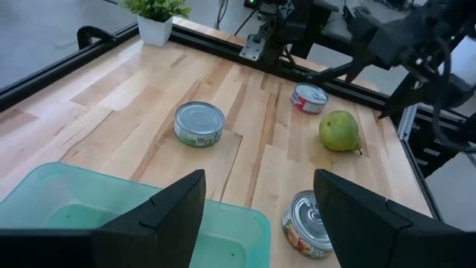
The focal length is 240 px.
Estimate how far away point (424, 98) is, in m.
0.317
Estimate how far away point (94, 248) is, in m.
0.036
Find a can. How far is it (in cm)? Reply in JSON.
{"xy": [198, 116], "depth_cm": 41.4}
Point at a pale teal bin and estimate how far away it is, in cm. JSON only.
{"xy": [67, 197], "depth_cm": 28.2}
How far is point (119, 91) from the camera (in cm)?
46.3
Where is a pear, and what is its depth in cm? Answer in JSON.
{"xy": [339, 137], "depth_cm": 45.2}
